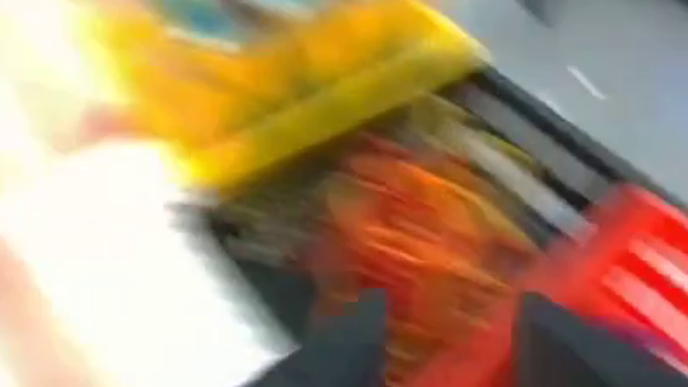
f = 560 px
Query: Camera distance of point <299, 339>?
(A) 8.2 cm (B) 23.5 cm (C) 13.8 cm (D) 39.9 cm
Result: B
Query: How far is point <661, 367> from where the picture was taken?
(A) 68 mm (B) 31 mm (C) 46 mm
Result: A
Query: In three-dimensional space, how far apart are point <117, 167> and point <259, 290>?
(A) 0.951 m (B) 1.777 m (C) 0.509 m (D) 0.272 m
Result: D
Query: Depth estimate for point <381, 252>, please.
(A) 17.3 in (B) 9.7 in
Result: B
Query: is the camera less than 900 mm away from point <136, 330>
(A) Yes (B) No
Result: A
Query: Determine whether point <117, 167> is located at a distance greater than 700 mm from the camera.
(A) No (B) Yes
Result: A
